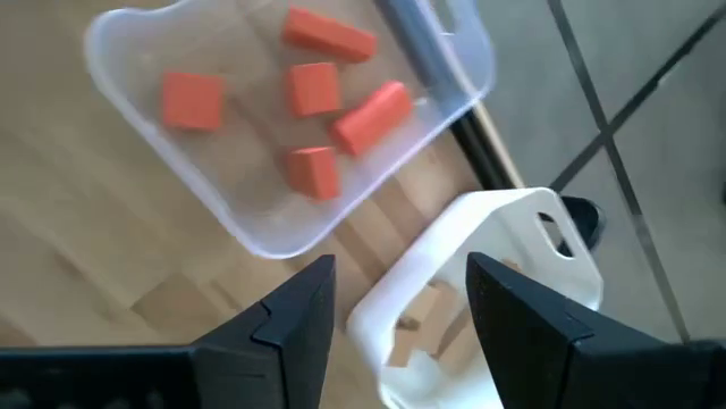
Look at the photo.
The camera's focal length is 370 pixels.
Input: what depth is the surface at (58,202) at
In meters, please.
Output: around 0.216 m
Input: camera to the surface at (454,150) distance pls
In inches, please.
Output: around 13.3 in
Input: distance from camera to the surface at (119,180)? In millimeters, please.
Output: around 229 mm
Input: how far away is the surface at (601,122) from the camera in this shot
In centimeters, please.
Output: around 184.3 cm
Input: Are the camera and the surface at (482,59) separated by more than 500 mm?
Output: no
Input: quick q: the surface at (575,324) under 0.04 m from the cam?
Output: no
